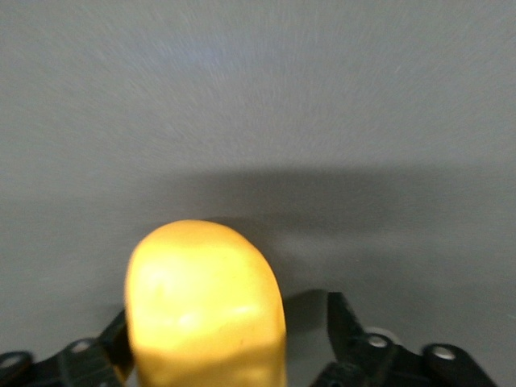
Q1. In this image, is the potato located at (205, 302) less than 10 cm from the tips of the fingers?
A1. yes

